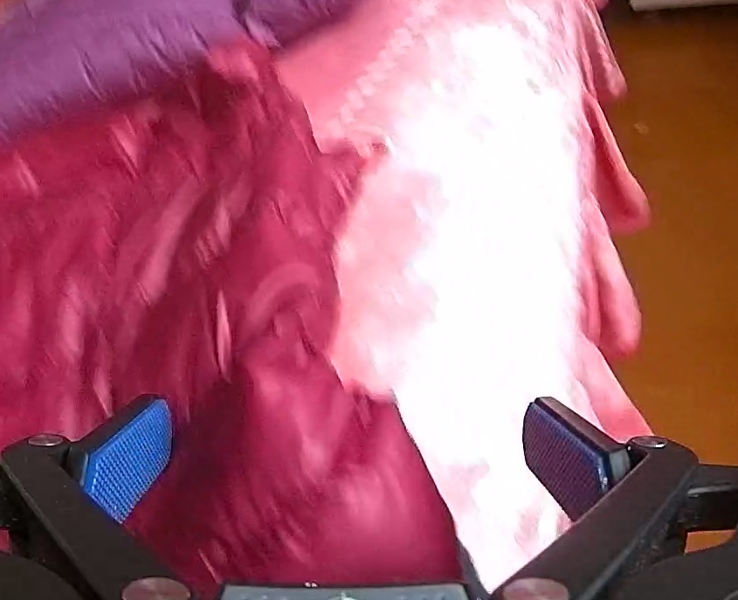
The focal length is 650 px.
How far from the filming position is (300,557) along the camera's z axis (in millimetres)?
143

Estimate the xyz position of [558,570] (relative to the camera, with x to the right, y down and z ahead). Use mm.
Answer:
(21, 30, 65)

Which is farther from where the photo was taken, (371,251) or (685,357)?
(685,357)

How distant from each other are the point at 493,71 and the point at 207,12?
218 mm

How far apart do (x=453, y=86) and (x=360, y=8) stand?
161 mm

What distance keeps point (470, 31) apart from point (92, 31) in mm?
281

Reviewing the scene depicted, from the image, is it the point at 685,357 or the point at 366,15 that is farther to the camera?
the point at 685,357

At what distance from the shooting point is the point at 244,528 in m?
0.146

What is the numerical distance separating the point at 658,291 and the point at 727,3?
88.4cm

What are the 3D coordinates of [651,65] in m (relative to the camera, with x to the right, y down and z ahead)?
(0.553, -0.450, 1.135)

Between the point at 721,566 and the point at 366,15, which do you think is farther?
the point at 366,15

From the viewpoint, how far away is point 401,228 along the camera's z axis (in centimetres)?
25.5

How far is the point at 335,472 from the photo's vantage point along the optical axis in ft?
0.484

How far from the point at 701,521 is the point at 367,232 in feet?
0.610

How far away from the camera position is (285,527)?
144mm

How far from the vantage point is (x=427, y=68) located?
0.352 m

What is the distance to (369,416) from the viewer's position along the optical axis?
0.159 m

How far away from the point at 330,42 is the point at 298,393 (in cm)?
33.1

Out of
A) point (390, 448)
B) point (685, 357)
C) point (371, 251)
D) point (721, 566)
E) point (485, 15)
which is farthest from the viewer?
point (685, 357)

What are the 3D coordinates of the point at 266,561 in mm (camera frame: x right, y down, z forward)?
(-24, 61, 144)

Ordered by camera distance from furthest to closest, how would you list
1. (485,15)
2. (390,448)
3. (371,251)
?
(485,15)
(371,251)
(390,448)

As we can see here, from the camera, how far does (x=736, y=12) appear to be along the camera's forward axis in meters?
1.186

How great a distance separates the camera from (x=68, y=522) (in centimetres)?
7.2
